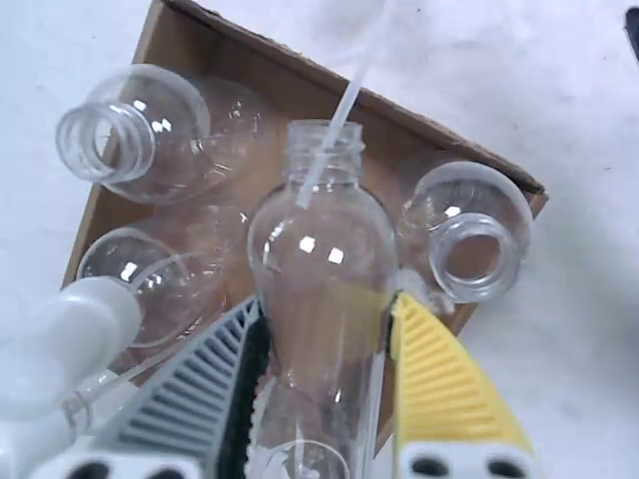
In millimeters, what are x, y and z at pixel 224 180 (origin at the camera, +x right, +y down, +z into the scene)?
(-46, -29, 216)

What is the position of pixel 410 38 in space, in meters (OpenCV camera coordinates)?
(0.040, -0.089, 0.199)

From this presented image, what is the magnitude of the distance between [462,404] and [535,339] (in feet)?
0.503

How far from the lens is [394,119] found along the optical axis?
7.27 inches

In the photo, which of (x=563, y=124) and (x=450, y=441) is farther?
(x=563, y=124)

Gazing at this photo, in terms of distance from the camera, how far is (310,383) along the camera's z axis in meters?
0.121

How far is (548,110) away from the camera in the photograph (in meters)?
0.200

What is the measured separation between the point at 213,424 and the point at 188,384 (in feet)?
0.036

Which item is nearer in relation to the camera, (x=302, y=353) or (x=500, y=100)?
(x=302, y=353)

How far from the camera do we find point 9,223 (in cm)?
24.0

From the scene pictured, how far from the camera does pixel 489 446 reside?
0.255 feet

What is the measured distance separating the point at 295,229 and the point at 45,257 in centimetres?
18.8

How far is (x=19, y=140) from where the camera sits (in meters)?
0.228

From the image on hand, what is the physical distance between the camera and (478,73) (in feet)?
0.654

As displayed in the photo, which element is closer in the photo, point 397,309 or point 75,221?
point 397,309

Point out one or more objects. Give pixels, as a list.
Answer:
- thin dip tube (339, 109)
- cardboard box (180, 30)
- clear bottle (319, 250)

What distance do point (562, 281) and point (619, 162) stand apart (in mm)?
59

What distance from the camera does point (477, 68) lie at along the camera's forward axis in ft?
0.653
